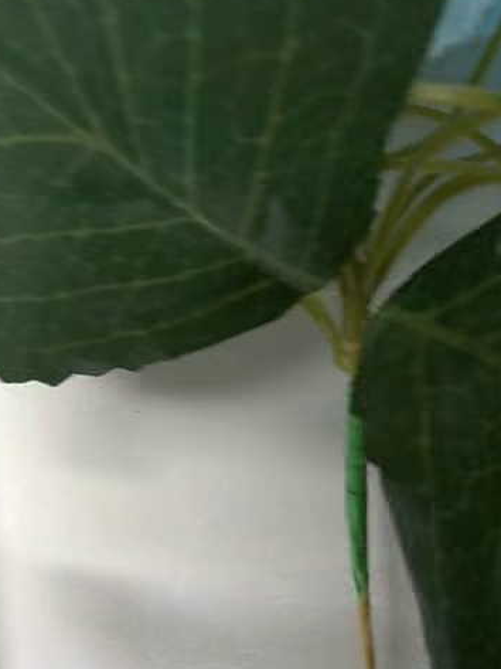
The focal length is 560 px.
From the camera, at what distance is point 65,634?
0.478ft

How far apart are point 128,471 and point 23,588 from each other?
0.162ft

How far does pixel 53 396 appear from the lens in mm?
129

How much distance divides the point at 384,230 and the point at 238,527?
7.6cm

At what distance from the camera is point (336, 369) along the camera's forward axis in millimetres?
121

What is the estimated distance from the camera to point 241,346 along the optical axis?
12.2 cm

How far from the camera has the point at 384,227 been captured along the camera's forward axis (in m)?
0.113

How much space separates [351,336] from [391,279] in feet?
0.047

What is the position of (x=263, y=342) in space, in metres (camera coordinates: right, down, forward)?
(0.003, 0.002, 0.121)

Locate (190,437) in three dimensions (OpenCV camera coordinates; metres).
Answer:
(-0.014, 0.024, 0.128)

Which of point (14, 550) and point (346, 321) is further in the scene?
point (14, 550)

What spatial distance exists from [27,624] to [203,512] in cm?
6.4

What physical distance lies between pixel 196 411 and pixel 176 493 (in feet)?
0.073

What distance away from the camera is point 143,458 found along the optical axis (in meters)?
0.131

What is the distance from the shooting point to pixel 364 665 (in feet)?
0.452

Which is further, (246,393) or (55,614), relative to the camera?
(55,614)

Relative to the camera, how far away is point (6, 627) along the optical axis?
0.147 m

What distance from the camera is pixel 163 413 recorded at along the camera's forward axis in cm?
12.7

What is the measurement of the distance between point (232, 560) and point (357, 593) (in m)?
0.031

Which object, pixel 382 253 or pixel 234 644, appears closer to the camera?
pixel 382 253

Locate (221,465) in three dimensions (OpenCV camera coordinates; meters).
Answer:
(-0.007, 0.031, 0.129)
